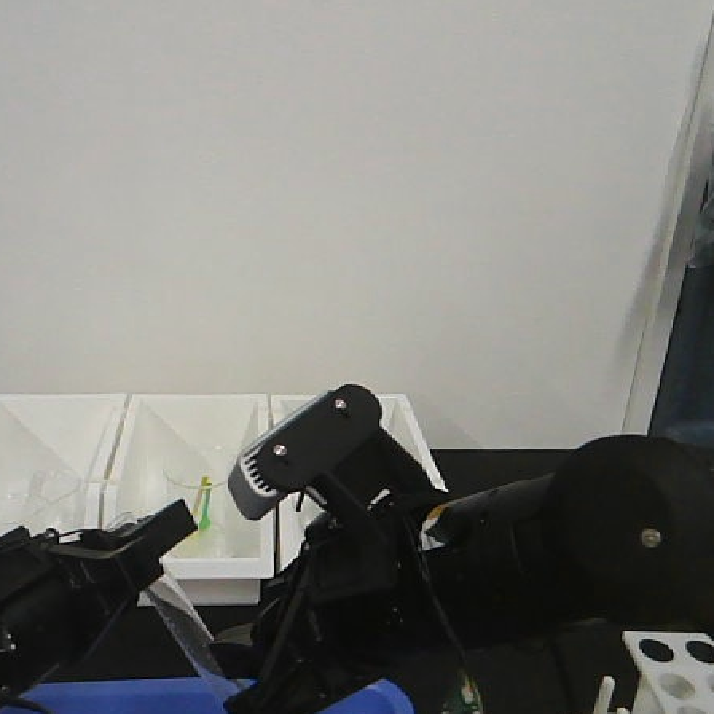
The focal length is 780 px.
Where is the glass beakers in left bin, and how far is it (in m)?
(58, 483), 0.899 m
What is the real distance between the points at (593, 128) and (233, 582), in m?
0.603
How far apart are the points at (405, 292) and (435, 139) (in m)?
0.171
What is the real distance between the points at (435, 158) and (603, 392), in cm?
36.9
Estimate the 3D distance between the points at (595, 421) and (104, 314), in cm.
61.9
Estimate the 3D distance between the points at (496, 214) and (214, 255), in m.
0.317
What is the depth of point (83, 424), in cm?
88.7
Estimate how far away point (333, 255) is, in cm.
88.3
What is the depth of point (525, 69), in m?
0.810
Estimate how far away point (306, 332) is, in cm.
92.4
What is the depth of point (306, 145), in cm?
83.5
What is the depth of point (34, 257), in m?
0.877
